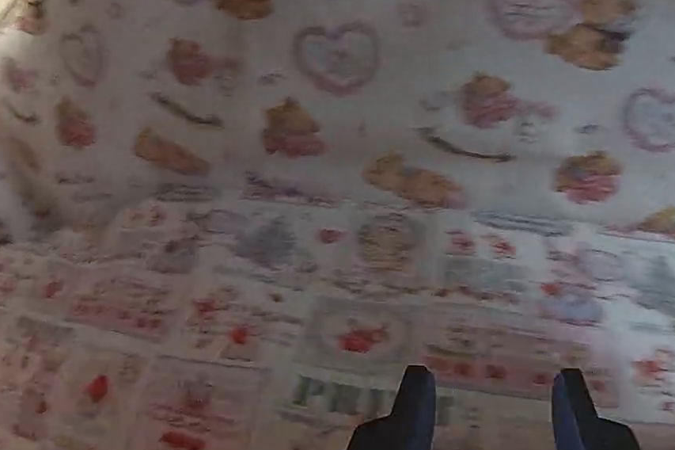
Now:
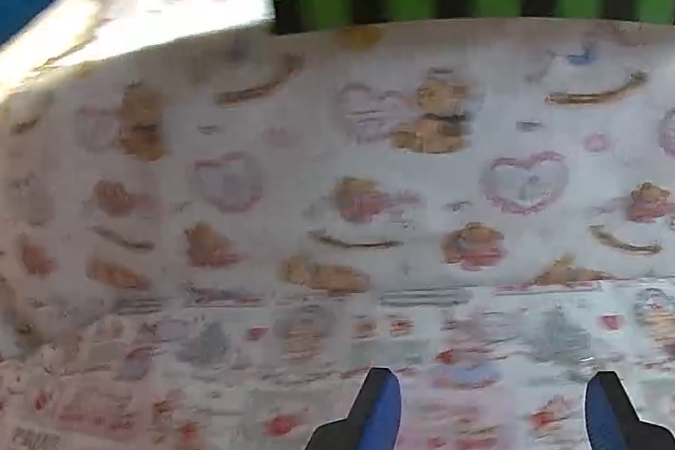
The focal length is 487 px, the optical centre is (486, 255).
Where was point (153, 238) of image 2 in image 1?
[224, 113]
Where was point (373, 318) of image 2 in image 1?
[470, 235]
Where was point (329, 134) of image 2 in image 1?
[474, 22]
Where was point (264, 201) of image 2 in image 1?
[375, 86]
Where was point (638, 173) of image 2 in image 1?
out of view
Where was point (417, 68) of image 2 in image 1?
out of view
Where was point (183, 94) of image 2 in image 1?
out of view
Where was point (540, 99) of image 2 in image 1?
out of view
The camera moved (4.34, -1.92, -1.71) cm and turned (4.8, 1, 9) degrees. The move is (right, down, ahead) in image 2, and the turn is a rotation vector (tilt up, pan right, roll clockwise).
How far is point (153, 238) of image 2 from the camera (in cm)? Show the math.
Same point in image 1: (224, 113)
Lens distortion: too large to triangulate
Estimated depth ≈ 20.5 cm
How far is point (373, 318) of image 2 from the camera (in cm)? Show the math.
Same point in image 1: (470, 235)
Lens distortion: small
With the camera's turn undone = (470, 235) rotated by (-4.8, -1, -9) degrees = (462, 279)
Shift in x = 462 − 373 = 89 px
Pixels from centre = 462 − 486 = -24 px
Depth = (focal length × move right − pixels from centre × move ahead) ÷ shift = (487 × 4.34 − (-24) × (-1.71)) ÷ 89 = (2113.58 − 41.04) ÷ 89 = 2072.54 ÷ 89 = 23.3 cm
